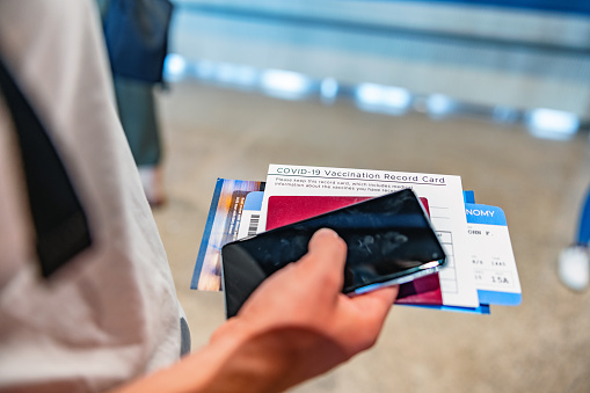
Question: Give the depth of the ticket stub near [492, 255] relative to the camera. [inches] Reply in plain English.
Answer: Measured from the camera, the ticket stub near [492, 255] is 17.3 in away.

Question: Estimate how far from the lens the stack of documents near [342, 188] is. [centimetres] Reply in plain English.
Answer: Looking through the camera, the stack of documents near [342, 188] is about 46.7 cm away.

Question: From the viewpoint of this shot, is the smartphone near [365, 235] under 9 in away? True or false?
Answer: False

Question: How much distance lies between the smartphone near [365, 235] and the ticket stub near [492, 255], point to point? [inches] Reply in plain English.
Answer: The Euclidean distance from the smartphone near [365, 235] to the ticket stub near [492, 255] measures 3.4 in.

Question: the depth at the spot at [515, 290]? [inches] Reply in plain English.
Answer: Looking through the camera, the spot at [515, 290] is about 16.9 in away.

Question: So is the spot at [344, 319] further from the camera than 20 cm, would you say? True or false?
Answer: True

